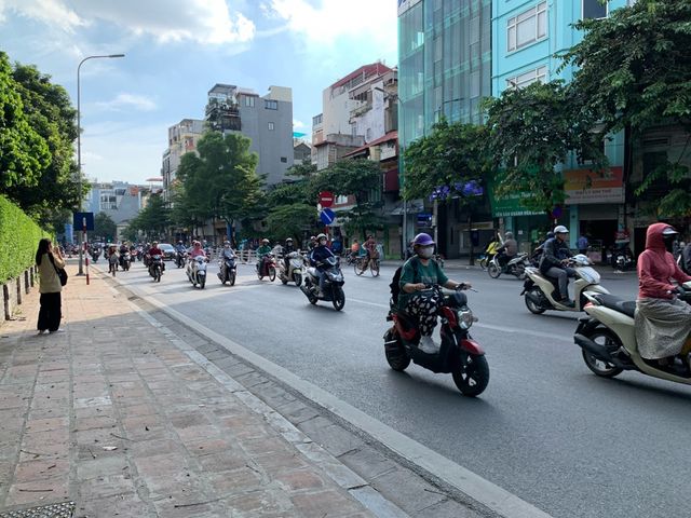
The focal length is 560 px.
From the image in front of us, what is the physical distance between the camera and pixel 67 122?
30.3 meters

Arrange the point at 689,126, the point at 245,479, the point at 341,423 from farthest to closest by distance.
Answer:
the point at 689,126, the point at 341,423, the point at 245,479

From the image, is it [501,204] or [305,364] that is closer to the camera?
[305,364]

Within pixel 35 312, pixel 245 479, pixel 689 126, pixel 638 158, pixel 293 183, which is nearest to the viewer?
pixel 245 479

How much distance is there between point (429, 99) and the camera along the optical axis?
3678 cm

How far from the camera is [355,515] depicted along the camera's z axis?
3098 mm

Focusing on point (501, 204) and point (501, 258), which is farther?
point (501, 204)

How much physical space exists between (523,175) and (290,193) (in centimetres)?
3021

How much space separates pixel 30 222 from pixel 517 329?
15.8 meters

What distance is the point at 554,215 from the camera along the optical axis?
25109 mm

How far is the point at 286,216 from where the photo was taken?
4428 centimetres

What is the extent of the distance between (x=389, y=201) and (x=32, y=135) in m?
31.2

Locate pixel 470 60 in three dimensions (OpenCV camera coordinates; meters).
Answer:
(7.46, -11.85, 33.25)

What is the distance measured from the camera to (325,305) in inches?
513

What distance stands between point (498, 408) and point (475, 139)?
2363 cm

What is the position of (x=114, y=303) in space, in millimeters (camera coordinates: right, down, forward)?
(-5707, 1109, 13758)

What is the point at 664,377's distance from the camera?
5355 millimetres

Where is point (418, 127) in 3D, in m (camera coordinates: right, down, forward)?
(4.96, -8.93, 37.81)

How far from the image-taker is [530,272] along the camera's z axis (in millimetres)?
10883

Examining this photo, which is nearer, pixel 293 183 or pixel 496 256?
pixel 496 256

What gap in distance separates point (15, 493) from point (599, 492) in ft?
11.6

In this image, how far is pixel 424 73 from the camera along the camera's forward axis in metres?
37.2

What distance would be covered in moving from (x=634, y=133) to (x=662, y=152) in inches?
150
